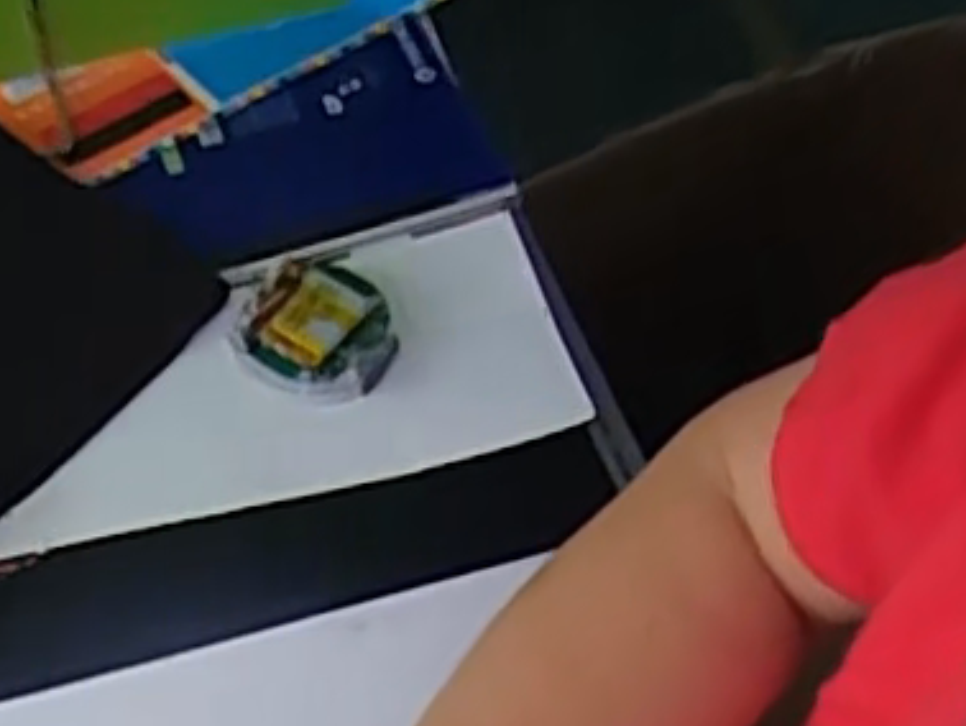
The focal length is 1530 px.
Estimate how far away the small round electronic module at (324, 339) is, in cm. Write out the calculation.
Edge pixels: (250, 288), (392, 363)
True size ≈ 5.8 cm
Size in the image = sqrt((392 - 250)^2 + (363 - 288)^2) = 161 px
Depth = focal length * true size / size in the image = 1530 * 5.8 / 161 = 55.1 cm
